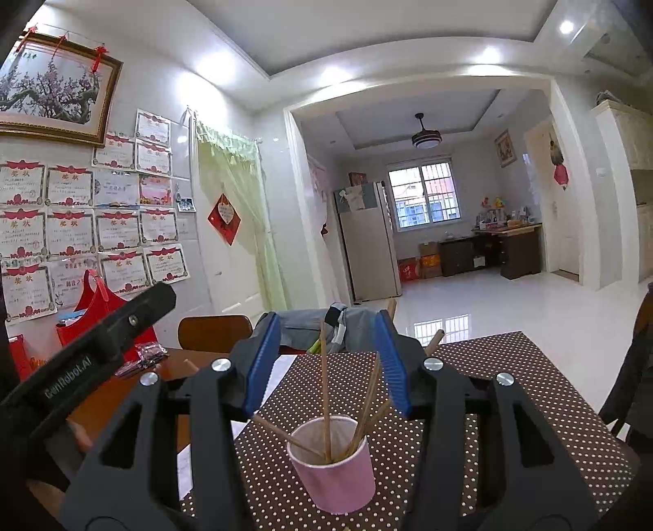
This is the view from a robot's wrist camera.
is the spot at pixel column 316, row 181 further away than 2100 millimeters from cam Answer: yep
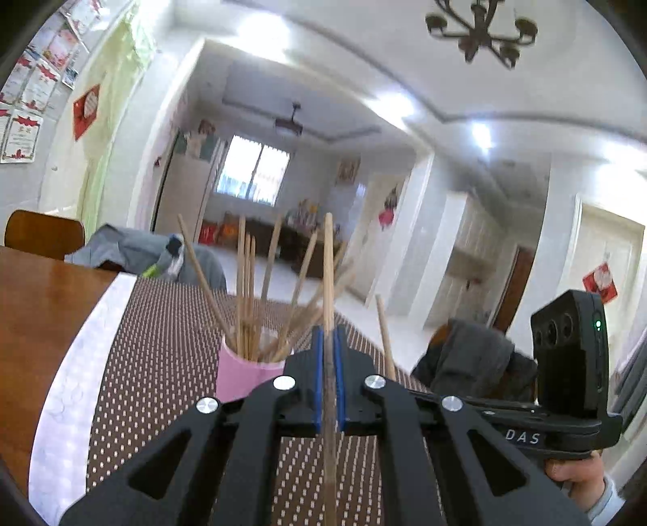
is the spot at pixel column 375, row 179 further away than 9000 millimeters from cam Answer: nope
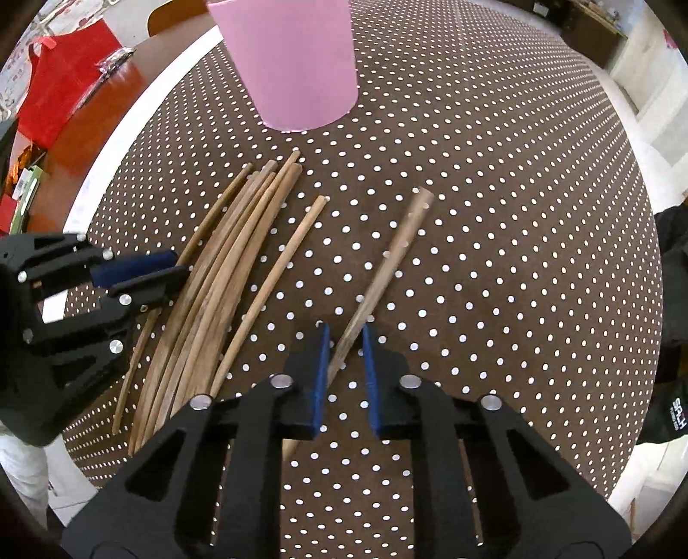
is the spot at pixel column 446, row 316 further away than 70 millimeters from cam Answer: yep
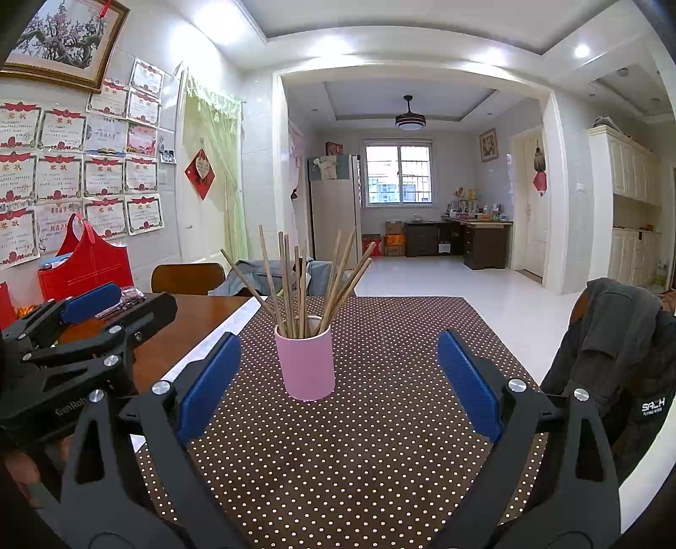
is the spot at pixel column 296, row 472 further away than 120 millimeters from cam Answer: yep
